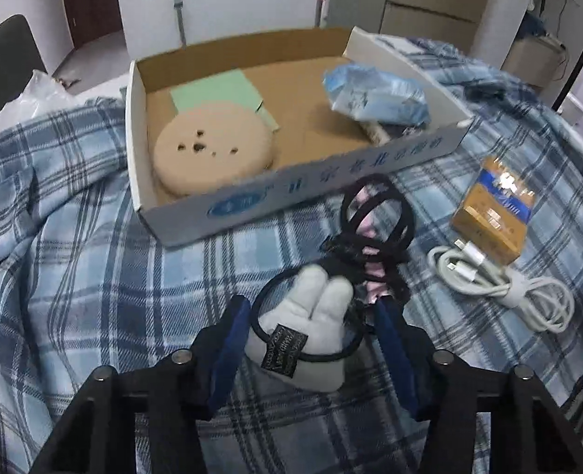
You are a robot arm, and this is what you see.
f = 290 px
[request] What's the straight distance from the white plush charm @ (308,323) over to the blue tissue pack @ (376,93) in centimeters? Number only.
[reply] 15.7
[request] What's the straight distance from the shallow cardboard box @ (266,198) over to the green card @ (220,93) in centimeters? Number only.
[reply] 13.0
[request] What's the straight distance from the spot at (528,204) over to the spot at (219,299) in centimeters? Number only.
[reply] 22.9
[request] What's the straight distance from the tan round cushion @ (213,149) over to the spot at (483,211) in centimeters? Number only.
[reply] 17.9
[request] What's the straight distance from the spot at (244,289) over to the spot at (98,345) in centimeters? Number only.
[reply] 8.2
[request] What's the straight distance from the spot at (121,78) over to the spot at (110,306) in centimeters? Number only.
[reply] 30.5
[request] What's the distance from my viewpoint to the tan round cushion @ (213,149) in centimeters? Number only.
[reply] 17.0
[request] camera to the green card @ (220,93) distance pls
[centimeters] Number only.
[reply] 21.7
